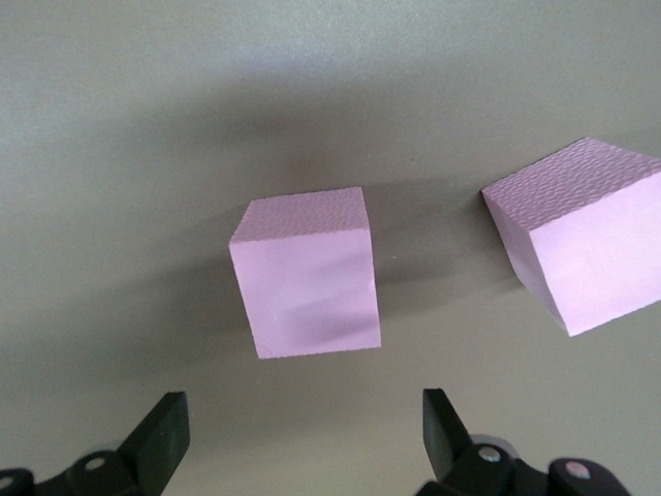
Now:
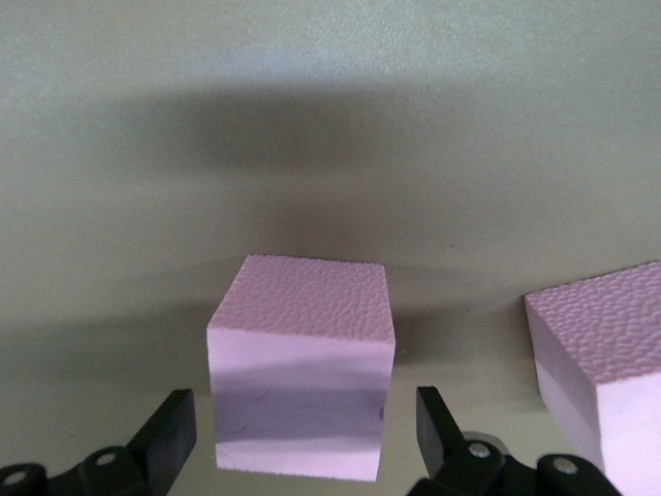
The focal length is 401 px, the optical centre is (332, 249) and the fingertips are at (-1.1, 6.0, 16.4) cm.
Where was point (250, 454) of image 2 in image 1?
[281, 342]
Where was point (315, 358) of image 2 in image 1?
[312, 252]
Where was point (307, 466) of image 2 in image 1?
[326, 344]
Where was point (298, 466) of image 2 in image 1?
[320, 345]
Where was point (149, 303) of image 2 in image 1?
[181, 257]
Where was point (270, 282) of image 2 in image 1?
[271, 212]
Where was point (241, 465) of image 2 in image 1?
[276, 353]
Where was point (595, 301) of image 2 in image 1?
[534, 178]
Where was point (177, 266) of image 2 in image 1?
[197, 221]
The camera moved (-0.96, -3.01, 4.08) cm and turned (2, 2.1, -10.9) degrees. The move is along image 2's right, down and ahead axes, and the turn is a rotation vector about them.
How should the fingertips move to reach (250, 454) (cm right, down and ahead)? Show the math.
Same point in image 1: (281, 342)
Lens distortion: small
With the camera's turn undone = (281, 342) rotated by (-2, -2.1, 10.9) degrees = (247, 344)
Parallax in y = 344 - 454 = -110 px
Pixels from centre = 344 - 249 = 95 px
Depth = (focal length × move down - pixels from centre × move ahead) / parallax = (401 × (-3.01) - 95 × 4.08) / (-110) = (-1207.01 - 387.6) / (-110) = -1594.61 / (-110) = 14.5 cm
Right of the camera = (x - centre x) × depth / focal length = (250 - 332) × 14.5 / 401 = -3.0 cm
Down from the camera = (y - centre y) × depth / focal length = (454 - 249) × 14.5 / 401 = 7.4 cm
From the fingertips = (right, down, depth) - fingertips = (-3.0, 7.4, 14.5) - (-1.1, 6.0, 16.4) = (-1.9, 1.4, -1.9) cm
Would the fingertips close on that exact spot? maybe
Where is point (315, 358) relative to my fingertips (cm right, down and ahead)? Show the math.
Same point in image 1: (312, 252)
Lens distortion: small
With the camera's turn undone = (312, 252) rotated by (-2, -2.1, 10.9) degrees = (296, 261)
Parallax in y = 261 - 358 = -97 px
Pixels from centre = 261 - 249 = 12 px
Depth = (focal length × move down - pixels from centre × move ahead) / parallax = (401 × (-3.01) - 12 × 4.08) / (-97) = (-1207.01 - 48.96) / (-97) = -1255.97 / (-97) = 12.9 cm
Right of the camera = (x - centre x) × depth / focal length = (315 - 332) × 12.9 / 401 = -0.5 cm
Down from the camera = (y - centre y) × depth / focal length = (358 - 249) × 12.9 / 401 = 3.5 cm
From the fingertips = (right, down, depth) - fingertips = (-0.5, 3.5, 12.9) - (-1.1, 6.0, 16.4) = (0.6, -2.5, -3.5) cm
Would the fingertips close on that exact spot? no
